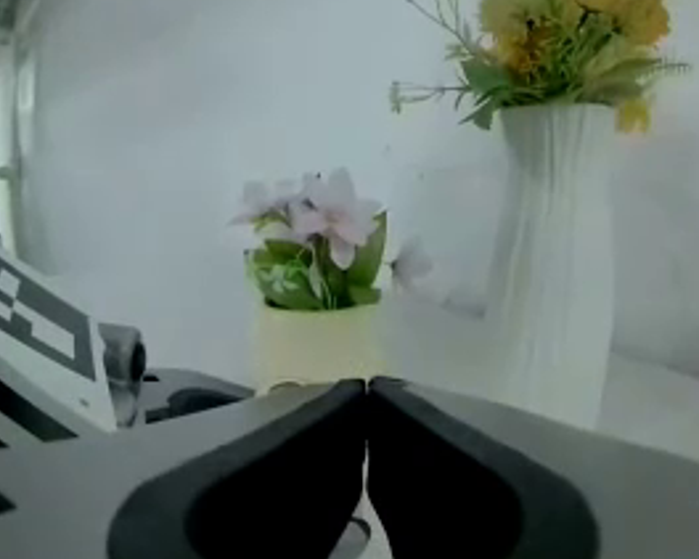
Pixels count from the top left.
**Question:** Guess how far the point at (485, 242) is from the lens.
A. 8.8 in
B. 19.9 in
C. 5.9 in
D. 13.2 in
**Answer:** B. 19.9 in

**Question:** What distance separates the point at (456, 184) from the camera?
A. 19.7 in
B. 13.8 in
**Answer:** A. 19.7 in

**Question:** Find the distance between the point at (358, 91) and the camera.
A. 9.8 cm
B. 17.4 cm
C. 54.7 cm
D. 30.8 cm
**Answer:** C. 54.7 cm

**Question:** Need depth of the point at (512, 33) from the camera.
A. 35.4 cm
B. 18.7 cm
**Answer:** B. 18.7 cm

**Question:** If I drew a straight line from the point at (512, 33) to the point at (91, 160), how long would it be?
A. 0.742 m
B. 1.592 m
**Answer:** B. 1.592 m

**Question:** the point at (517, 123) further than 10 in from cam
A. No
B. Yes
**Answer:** A. No

